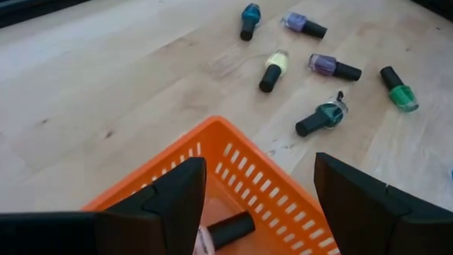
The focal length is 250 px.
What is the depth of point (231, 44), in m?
0.307
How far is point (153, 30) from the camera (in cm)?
29.3
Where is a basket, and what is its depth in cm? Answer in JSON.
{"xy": [250, 185], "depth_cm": 17.8}
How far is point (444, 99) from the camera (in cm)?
32.9
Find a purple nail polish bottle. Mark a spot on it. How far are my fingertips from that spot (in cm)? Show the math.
Where the fingertips would meet: pixel (259, 161), depth ~ 11.0 cm
Purple nail polish bottle: pixel (295, 21), depth ~ 34.2 cm
Forward = object depth - fingertip depth = 34.2 - 11.0 = 23.2 cm
Right of the fingertips ~ 7.0 cm
Down from the fingertips ~ -14.9 cm
Distance = sqrt(forward**2 + right**2 + down**2) = sqrt(23.2**2 + 7.0**2 + (-14.9)**2) = 28.4 cm
